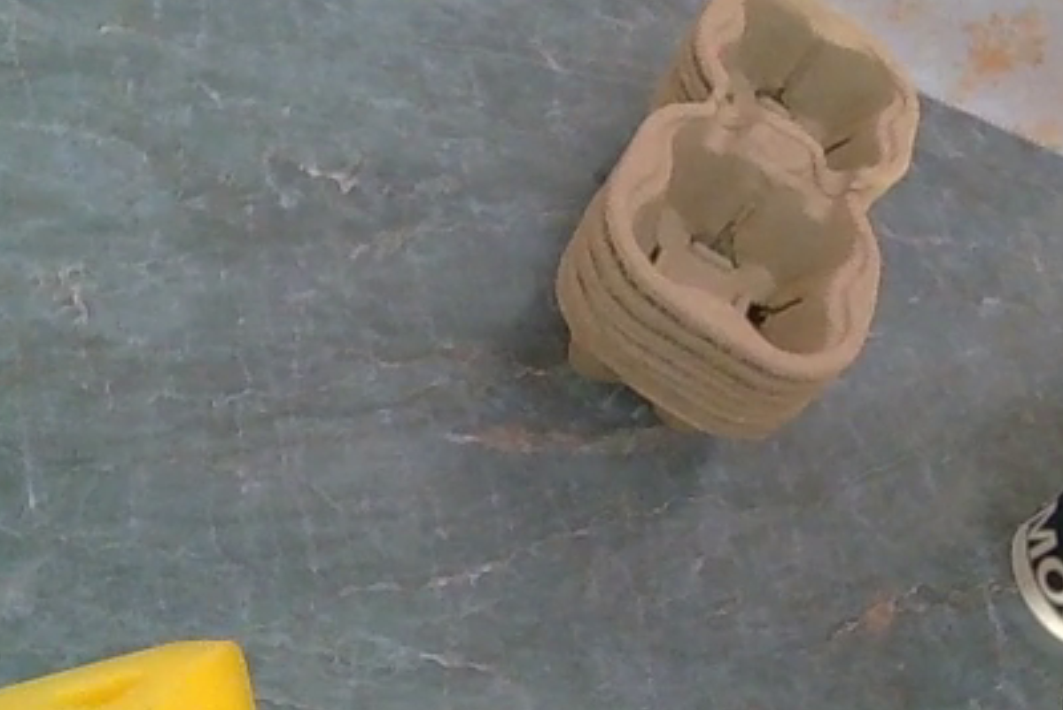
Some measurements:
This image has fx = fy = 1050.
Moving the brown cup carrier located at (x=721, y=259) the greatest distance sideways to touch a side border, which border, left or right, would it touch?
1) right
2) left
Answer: 2
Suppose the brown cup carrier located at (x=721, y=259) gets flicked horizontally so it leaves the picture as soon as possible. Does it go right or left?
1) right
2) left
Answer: 1
